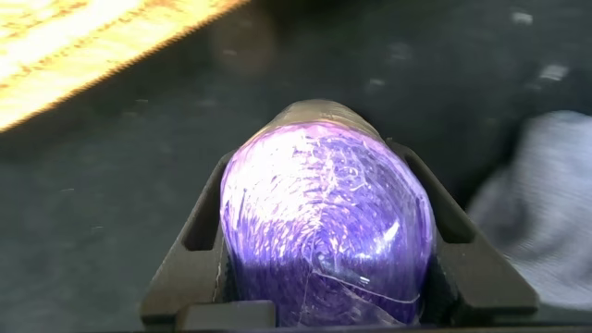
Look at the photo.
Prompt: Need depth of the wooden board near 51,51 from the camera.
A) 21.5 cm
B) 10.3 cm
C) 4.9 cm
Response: B) 10.3 cm

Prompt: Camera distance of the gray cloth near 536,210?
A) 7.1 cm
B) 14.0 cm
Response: B) 14.0 cm

